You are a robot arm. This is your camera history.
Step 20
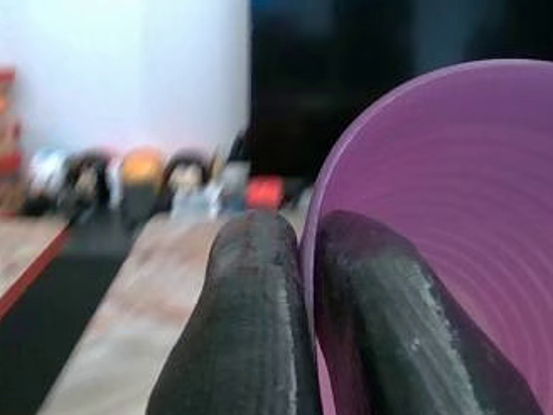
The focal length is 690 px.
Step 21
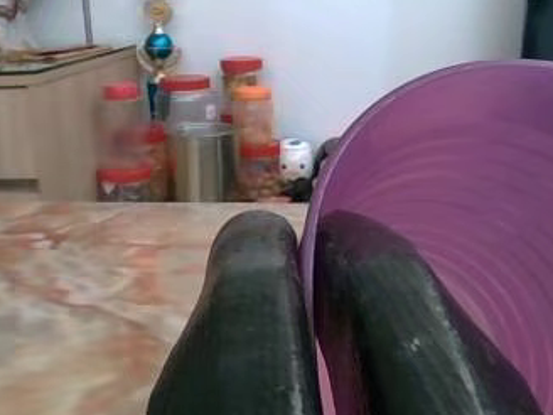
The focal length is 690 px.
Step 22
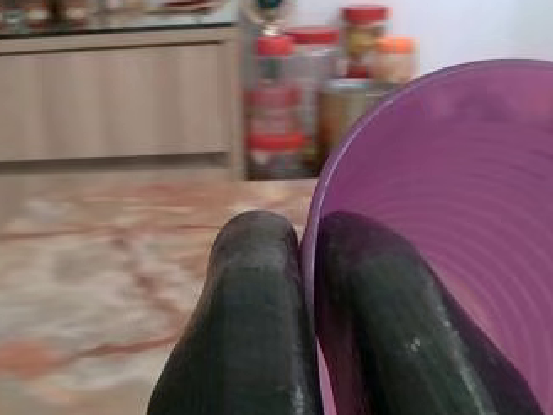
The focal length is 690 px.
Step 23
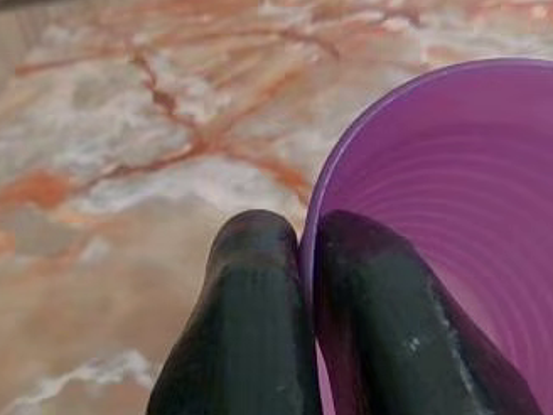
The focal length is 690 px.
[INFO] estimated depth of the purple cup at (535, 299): 0.146 m.
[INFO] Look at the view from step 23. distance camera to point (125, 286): 0.348 m.
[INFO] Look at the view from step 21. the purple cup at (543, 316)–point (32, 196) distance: 0.998 m.
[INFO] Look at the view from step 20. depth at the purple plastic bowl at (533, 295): 0.145 m.
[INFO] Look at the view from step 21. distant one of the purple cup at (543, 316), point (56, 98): Point (56, 98).
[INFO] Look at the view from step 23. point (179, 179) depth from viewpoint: 0.420 m.
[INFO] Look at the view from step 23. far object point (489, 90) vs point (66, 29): Point (66, 29).
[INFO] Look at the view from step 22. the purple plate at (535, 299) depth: 0.146 m.
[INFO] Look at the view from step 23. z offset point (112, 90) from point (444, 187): 0.407 m.
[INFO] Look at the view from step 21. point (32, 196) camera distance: 1.039 m.
